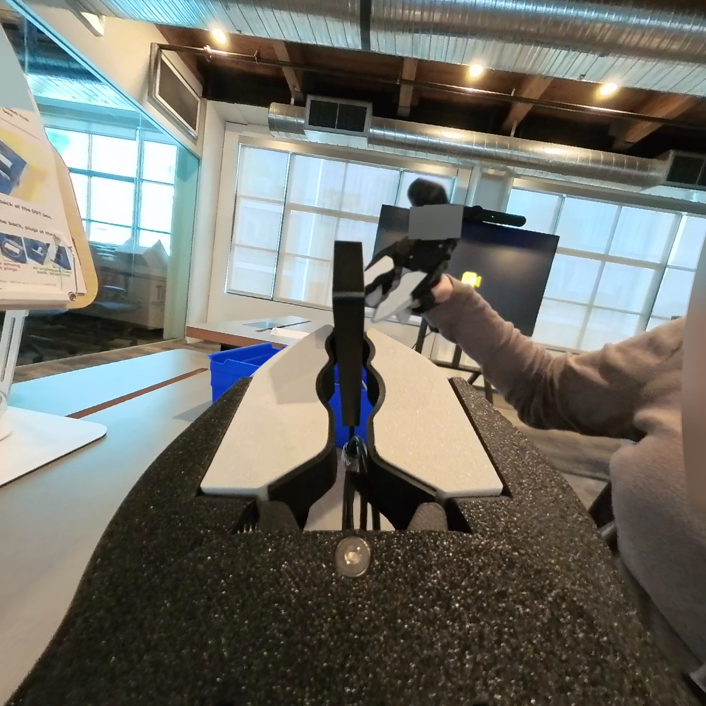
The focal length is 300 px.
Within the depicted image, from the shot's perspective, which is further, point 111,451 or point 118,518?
point 111,451

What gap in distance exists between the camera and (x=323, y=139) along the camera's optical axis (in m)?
3.331

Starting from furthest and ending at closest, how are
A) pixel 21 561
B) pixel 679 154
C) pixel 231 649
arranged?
1. pixel 679 154
2. pixel 21 561
3. pixel 231 649

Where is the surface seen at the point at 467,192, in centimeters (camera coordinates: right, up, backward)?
(145.7, 203.9, -375.5)

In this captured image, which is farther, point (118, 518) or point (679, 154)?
point (679, 154)

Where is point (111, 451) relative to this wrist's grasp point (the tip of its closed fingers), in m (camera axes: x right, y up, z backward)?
(-0.286, -0.127, -0.209)

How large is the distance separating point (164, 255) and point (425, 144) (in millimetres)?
3483

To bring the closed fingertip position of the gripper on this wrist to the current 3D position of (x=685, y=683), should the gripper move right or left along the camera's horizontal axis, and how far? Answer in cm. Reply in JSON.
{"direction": "right", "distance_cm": 19.5}

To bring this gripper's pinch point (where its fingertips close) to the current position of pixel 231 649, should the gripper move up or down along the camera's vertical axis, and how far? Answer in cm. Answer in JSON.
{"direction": "down", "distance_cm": 4.9}

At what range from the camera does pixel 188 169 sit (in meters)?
3.832

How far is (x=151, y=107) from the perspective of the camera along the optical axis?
2.979m

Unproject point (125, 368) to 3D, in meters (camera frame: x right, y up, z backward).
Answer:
(-0.490, -0.035, -0.639)

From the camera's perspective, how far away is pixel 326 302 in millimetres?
4392

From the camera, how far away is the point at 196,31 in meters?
2.872

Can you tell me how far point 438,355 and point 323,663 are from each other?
417.1 cm

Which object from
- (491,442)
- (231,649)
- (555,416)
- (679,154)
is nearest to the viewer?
(231,649)

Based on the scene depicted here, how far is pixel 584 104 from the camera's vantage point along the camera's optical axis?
9.568 feet

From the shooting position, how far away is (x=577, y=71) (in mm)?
2024

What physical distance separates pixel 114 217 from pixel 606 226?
6582 millimetres

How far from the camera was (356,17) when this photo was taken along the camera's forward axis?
1.919 m

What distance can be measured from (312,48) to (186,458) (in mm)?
4156

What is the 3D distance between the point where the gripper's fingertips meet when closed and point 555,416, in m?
0.488

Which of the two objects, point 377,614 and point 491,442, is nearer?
point 377,614

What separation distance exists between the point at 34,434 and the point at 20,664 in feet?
0.942

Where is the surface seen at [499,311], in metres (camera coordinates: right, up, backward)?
(1.432, 0.405, -2.902)

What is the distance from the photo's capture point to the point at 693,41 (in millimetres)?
1737

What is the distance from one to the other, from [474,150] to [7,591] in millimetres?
4101
